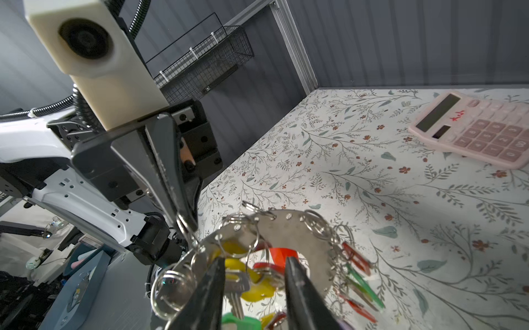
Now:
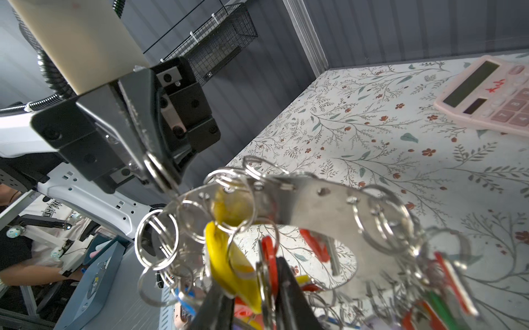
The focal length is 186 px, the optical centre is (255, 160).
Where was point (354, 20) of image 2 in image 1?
[341, 47]
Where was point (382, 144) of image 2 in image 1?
[365, 161]
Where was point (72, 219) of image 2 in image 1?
[53, 227]
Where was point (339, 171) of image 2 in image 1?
[327, 184]
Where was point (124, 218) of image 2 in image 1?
[118, 226]
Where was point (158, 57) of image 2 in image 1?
[158, 69]
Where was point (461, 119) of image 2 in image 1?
[430, 142]
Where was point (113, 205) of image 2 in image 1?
[108, 212]
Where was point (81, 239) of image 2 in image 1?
[60, 248]
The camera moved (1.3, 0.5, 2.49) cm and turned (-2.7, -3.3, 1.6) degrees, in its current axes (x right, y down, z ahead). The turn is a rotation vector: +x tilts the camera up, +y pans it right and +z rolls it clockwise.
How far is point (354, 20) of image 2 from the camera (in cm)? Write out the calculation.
Same point in image 1: (341, 47)
Lens distortion: small, but non-square pixels can throw off triangulation
Depth ≈ 56.2 cm
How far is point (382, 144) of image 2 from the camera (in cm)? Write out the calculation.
Same point in image 1: (365, 161)
Lens distortion: small
Corrected for the turn = (365, 161) rotated by (2.7, 3.3, -1.6) degrees = (380, 149)
Disparity in y = 149 - 144 = 5 px, too small to triangulate
Depth ≈ 36.6 cm
